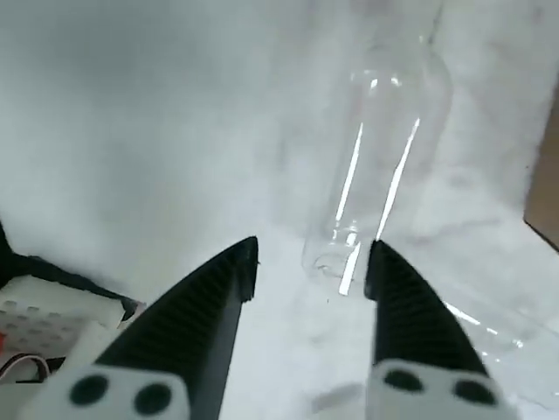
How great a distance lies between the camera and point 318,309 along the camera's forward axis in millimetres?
216

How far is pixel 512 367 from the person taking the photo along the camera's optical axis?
0.235 m

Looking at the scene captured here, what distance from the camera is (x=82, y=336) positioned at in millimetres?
195

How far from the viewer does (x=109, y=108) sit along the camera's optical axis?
0.559ft

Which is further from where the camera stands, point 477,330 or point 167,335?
point 477,330

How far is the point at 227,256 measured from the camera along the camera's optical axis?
12.4cm

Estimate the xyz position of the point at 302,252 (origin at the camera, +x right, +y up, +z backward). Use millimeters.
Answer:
(8, -21, -200)

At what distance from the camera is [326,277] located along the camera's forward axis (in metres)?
0.207

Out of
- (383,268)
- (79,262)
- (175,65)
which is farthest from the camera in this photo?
(79,262)

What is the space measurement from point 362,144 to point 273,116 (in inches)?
1.64

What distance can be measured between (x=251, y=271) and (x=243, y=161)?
0.223 ft

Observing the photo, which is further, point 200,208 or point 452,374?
point 200,208

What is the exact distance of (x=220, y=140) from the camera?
0.176m

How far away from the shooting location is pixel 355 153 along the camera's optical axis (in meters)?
0.179

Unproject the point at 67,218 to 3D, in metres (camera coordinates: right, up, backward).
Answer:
(-0.107, -0.004, -0.192)

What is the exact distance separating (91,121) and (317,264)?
125mm

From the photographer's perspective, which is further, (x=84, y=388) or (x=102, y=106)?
(x=102, y=106)

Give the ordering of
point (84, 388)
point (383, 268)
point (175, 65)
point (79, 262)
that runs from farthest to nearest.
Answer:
point (79, 262) → point (175, 65) → point (383, 268) → point (84, 388)

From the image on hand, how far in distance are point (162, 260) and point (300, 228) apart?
7.3 centimetres

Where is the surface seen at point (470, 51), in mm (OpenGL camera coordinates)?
(74, 64, -160)

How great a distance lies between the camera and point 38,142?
0.579 ft

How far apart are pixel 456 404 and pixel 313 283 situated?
0.139 metres

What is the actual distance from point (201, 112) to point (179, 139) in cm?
1.6
